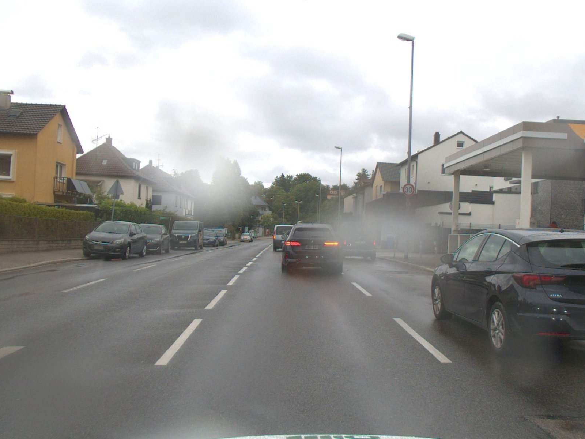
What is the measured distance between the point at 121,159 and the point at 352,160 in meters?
41.9

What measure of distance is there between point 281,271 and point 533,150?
11.0 meters

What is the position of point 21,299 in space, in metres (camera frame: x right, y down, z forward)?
(-5.05, 1.42, 11.08)

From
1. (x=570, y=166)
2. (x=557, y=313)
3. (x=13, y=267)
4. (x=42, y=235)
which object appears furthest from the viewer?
(x=570, y=166)

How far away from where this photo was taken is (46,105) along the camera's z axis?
43653 millimetres

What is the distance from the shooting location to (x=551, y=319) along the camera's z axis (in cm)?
580

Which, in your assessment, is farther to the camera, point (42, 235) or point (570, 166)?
point (570, 166)

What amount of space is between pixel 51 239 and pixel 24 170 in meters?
16.4

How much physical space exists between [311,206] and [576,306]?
37.8 feet

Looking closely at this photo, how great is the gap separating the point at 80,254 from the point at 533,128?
1872cm

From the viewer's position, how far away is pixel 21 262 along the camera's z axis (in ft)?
62.3

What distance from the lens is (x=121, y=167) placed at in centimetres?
6340

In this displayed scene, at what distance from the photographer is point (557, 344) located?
233 inches

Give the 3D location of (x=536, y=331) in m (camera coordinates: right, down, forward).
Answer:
(2.50, 1.10, 6.02)

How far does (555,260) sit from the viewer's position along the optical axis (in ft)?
20.0

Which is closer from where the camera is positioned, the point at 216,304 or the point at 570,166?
the point at 216,304

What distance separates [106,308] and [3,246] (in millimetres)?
13117

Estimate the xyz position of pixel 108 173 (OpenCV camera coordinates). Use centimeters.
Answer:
(-1940, -465, 6258)

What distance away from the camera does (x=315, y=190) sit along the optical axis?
17.2 m

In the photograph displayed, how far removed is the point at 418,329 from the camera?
27.2 feet

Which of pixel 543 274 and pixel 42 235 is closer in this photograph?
pixel 543 274

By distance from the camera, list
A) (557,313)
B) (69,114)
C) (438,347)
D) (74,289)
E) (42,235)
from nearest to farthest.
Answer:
(557,313)
(438,347)
(74,289)
(42,235)
(69,114)

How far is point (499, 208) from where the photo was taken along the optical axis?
40.4 m
